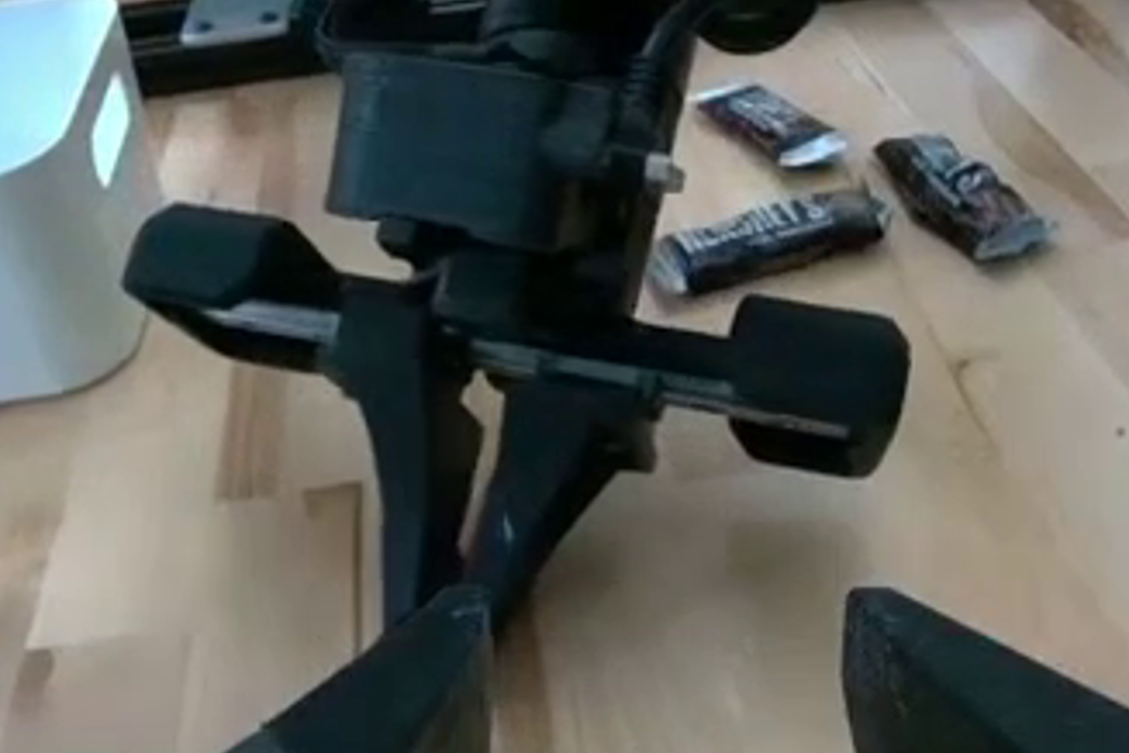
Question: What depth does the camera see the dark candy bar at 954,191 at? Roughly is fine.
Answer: approximately 38 cm

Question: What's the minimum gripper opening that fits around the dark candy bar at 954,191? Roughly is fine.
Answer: approximately 3 cm

